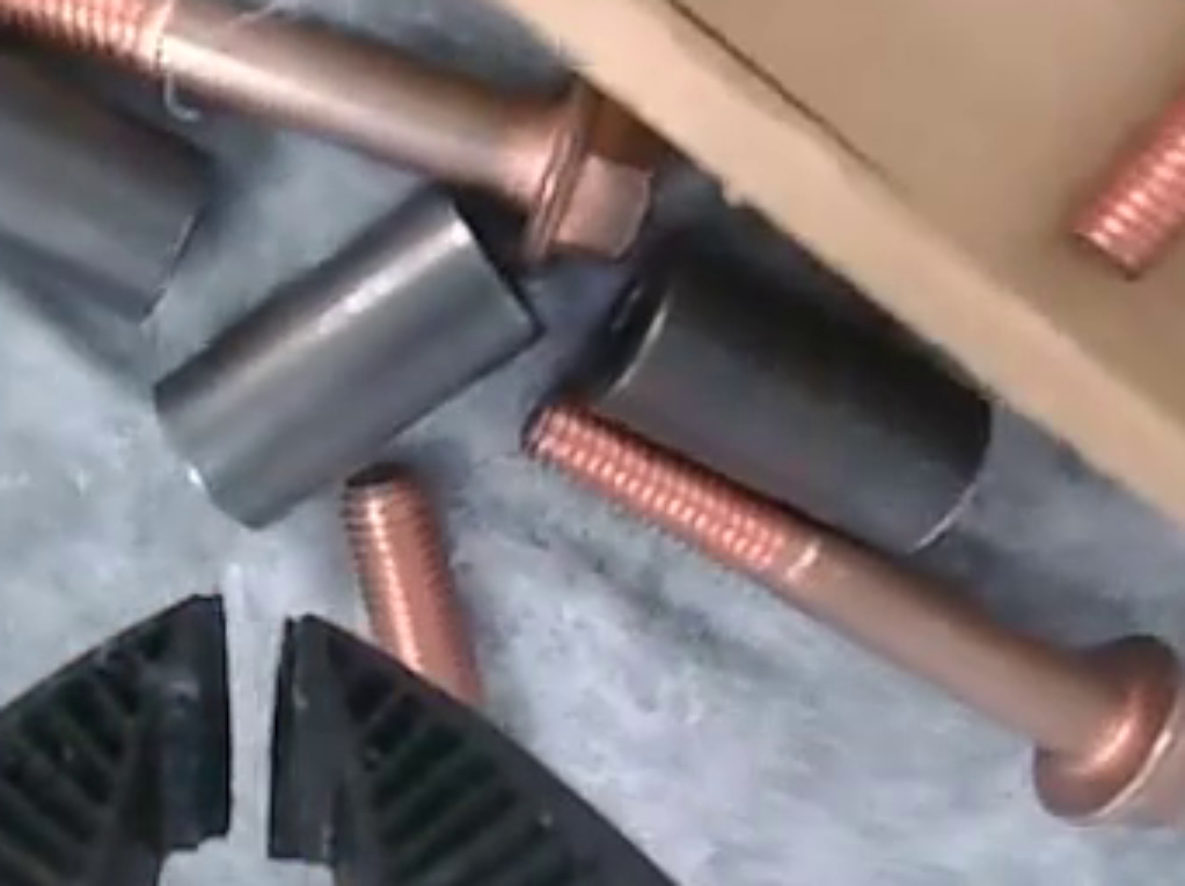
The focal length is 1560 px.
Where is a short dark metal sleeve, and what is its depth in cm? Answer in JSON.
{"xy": [345, 359], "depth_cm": 14.2}
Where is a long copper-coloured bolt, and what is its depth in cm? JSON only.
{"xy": [234, 71], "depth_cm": 14.0}
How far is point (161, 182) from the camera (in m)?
0.14
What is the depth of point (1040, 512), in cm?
16.0
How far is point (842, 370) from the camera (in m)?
0.14
